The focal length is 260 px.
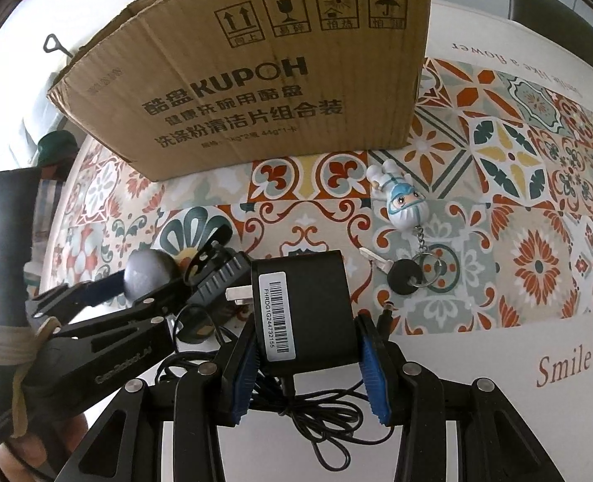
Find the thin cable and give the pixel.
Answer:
(305,418)

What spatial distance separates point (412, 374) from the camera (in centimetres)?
6.6

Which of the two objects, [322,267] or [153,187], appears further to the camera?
[153,187]

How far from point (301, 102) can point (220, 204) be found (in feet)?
0.34

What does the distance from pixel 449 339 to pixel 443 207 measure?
9.0 centimetres

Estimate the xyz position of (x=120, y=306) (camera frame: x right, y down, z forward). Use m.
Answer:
(-0.167, 0.059, 0.194)

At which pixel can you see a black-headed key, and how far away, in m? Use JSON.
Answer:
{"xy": [401, 279], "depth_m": 0.147}

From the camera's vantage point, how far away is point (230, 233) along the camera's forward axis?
186mm

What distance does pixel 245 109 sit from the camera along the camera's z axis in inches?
5.59

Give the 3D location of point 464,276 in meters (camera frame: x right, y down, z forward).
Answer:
(0.110, 0.022, 0.142)

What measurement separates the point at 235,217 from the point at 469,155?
0.639 ft

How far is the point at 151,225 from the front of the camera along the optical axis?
0.694 feet

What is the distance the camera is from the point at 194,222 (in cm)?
19.9

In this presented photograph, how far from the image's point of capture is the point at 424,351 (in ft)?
0.44

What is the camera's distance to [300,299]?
0.341ft

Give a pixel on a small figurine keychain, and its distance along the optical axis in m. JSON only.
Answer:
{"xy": [401, 202], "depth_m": 0.142}

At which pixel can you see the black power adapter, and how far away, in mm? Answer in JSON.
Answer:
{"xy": [301, 306], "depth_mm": 103}

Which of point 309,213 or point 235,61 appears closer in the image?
point 235,61

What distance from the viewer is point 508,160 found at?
157 mm

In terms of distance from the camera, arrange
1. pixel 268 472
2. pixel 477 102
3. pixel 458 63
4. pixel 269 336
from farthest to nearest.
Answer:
pixel 458 63 → pixel 477 102 → pixel 268 472 → pixel 269 336

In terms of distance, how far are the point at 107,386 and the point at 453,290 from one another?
196mm
